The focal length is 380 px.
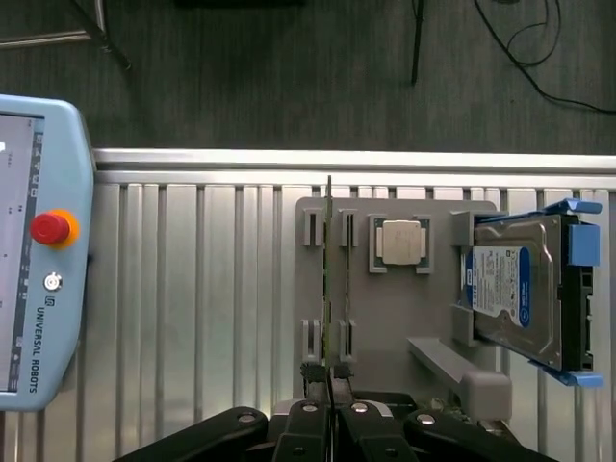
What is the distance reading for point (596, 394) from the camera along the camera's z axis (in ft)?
1.30

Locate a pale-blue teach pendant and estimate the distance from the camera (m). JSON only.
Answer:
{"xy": [38, 250], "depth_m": 0.354}

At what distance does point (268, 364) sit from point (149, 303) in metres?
0.14

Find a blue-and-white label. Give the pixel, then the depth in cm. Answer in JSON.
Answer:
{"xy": [520, 290], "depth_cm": 28.1}

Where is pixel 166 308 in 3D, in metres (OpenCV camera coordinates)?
(-0.144, 0.075, 0.387)

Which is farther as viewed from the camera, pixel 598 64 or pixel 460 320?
pixel 598 64

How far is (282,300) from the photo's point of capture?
38.8 cm

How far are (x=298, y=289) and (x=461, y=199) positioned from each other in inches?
7.66

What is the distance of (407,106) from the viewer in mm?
1260

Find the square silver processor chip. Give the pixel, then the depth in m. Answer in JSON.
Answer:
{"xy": [401, 242], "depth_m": 0.374}

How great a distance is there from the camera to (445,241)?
0.39m

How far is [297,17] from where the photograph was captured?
4.122 ft

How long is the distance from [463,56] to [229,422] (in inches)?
57.48

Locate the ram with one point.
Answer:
[327, 261]

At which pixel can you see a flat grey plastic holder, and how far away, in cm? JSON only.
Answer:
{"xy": [385, 319], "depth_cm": 38.4}

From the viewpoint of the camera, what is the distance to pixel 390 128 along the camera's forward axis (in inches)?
49.35

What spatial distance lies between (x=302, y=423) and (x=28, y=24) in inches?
63.83

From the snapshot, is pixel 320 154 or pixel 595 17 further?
pixel 595 17

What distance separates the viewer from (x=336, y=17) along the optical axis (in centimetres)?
126.3

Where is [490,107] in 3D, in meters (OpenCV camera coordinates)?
(0.620, -0.434, 1.274)

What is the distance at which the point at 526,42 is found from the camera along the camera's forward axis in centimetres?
129.1

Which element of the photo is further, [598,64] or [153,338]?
[598,64]
